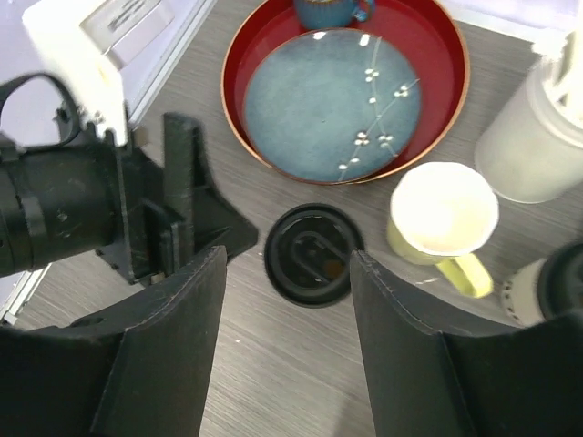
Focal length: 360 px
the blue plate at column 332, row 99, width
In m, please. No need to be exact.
about 0.21 m
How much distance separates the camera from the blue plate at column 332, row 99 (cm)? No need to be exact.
about 44 cm
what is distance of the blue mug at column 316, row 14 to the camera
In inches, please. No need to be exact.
about 17 in
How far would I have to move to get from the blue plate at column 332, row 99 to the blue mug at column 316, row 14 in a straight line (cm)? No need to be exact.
about 11 cm
